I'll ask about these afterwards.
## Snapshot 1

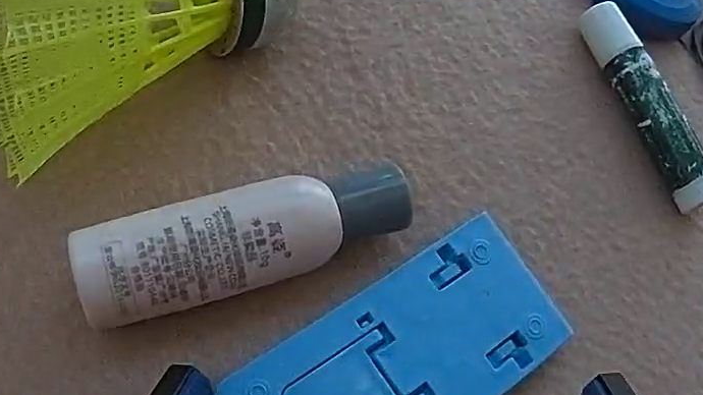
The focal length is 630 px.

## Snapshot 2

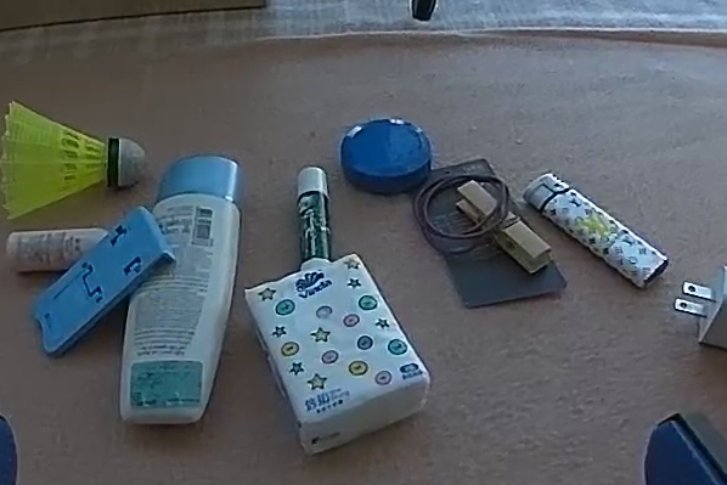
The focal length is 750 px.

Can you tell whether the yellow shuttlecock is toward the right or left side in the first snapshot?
Left
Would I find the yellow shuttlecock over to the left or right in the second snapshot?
Left
